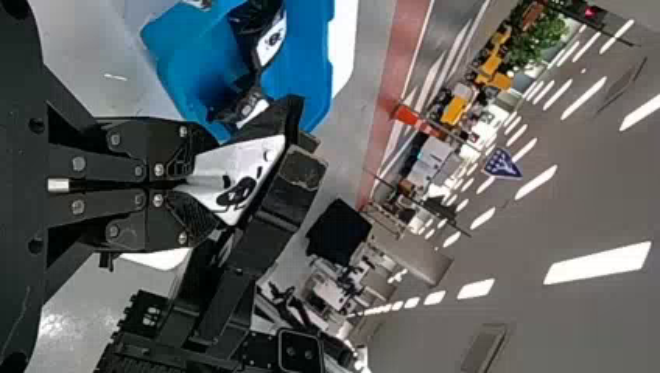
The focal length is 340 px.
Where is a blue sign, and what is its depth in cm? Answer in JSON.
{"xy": [500, 167], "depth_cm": 451.6}
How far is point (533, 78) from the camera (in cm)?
907.3
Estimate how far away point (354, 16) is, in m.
0.652
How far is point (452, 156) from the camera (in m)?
8.059
